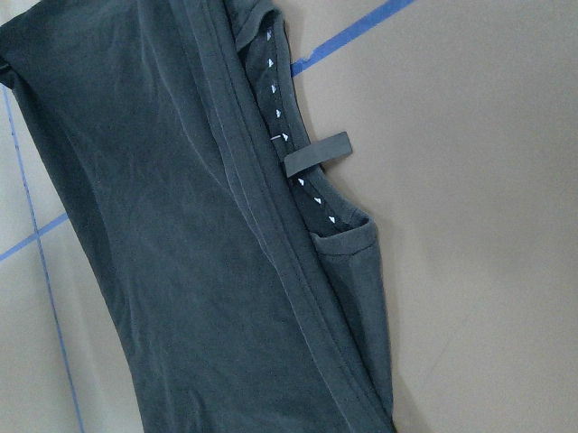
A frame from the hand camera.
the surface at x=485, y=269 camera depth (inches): 9.9
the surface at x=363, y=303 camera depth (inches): 11.6
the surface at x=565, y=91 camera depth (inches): 8.7
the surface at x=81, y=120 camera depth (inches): 19.0
